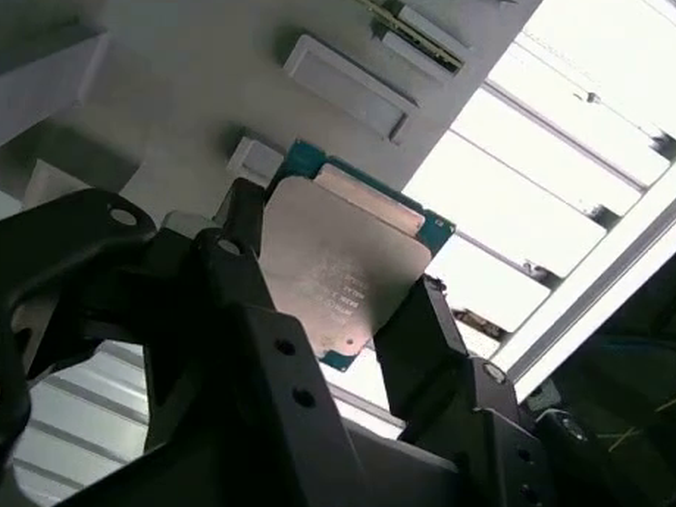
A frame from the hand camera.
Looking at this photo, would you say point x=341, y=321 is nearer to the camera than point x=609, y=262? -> yes
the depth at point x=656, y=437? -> 139.1 centimetres or so.
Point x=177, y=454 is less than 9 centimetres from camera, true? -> yes
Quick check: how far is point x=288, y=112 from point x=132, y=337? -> The distance is about 17.0 centimetres.
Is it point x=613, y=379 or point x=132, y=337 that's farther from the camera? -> Looks like point x=613, y=379.
